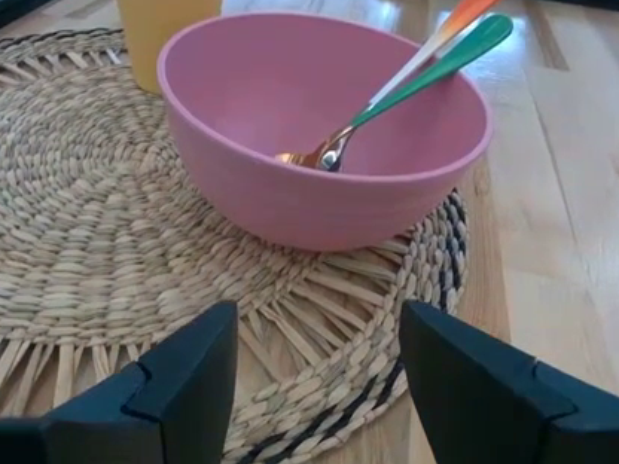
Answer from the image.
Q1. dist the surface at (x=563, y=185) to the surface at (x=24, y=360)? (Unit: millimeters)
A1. Looks like 314mm.

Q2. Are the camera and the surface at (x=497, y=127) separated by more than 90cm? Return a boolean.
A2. False

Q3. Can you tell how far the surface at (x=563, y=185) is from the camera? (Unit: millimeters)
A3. Around 315mm.

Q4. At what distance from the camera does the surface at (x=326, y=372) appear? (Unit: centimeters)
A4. The surface at (x=326, y=372) sits about 19.2cm away.

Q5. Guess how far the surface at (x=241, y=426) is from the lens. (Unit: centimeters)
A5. 16.6cm from the camera.

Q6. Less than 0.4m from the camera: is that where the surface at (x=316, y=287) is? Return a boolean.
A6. True

